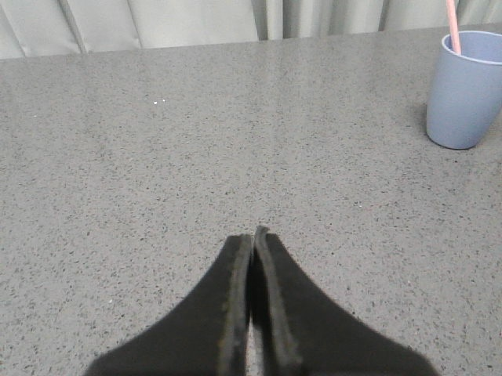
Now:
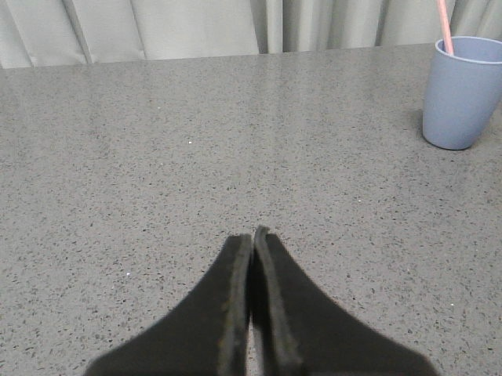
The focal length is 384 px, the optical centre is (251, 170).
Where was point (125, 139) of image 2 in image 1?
[121, 138]
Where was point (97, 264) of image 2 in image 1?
[95, 276]
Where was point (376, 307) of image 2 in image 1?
[375, 322]
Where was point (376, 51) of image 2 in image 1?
[380, 37]
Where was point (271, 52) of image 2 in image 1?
[270, 39]
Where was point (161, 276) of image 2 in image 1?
[160, 289]
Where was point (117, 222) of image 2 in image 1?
[114, 231]
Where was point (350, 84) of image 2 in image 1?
[352, 76]
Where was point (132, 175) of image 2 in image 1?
[129, 179]
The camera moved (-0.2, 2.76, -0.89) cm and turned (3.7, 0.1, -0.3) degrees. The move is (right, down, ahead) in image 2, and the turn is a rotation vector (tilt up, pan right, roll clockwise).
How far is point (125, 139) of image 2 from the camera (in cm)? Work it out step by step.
Same point in image 1: (121, 138)
Lens distortion: small
Without the rotation = (121, 138) rotated by (-3.7, -0.1, 0.3) degrees = (121, 162)
Parallax in y = 162 - 139 = 23 px
Pixels from centre = 162 - 170 = -8 px
Depth = (focal length * move down - pixels from centre * move ahead) / parallax = (384 * 2.76 - (-8) * (-0.89)) / 23 = (1059.84 - 7.12) / 23 = 1052.72 / 23 = 45.8 cm
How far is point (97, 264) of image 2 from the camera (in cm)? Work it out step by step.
Same point in image 1: (95, 276)
Lens distortion: small
Without the rotation = (95, 276) rotated by (-3.7, -0.1, 0.3) degrees = (90, 302)
Parallax in y = 302 - 264 = 38 px
Pixels from centre = 302 - 170 = 132 px
Depth = (focal length * move down - pixels from centre * move ahead) / parallax = (384 * 2.76 - 132 * (-0.89)) / 38 = (1059.84 - (-117.48)) / 38 = 1177.32 / 38 = 31.0 cm
